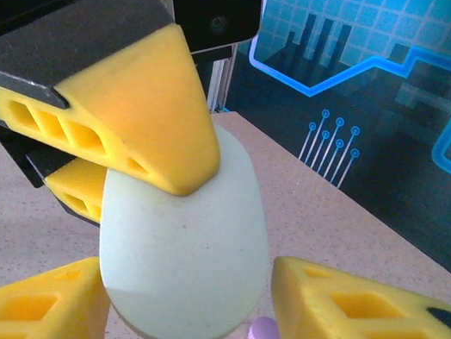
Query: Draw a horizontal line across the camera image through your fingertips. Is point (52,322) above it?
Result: no
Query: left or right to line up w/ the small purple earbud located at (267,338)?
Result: right
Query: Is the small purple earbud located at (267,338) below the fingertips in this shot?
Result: yes
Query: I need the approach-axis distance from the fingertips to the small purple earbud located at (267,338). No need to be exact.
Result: 17 centimetres
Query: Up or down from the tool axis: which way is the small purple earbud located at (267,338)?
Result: down
